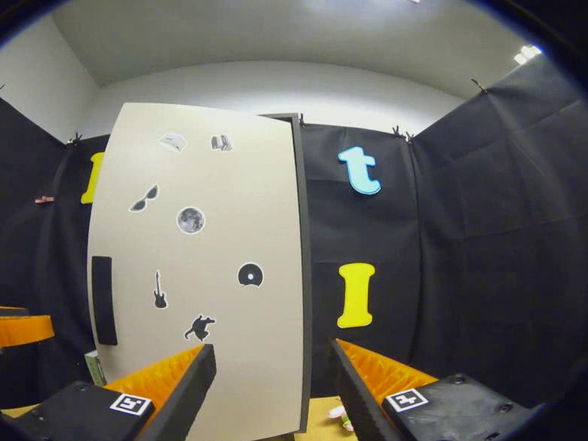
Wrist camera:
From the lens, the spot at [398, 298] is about 0.932 m away.
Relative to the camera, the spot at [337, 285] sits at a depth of 0.882 m.
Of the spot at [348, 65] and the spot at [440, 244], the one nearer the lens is the spot at [440, 244].
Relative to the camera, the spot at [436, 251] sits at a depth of 0.937 m.
